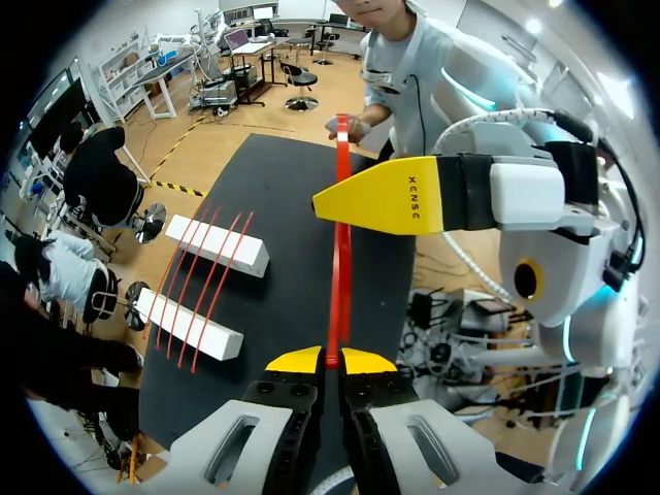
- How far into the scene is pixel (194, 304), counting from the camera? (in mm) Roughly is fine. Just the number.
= 491
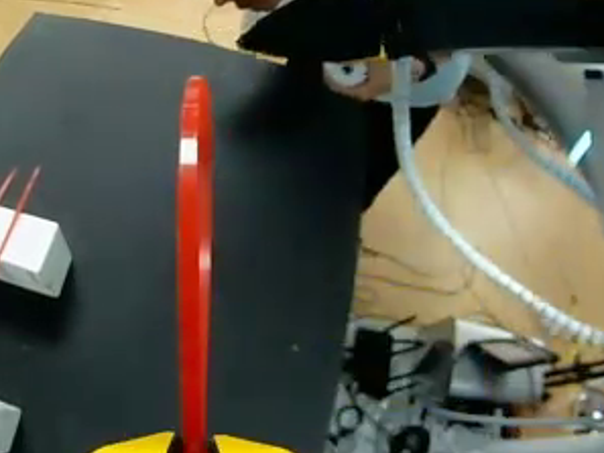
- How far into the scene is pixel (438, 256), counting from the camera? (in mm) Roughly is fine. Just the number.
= 1714
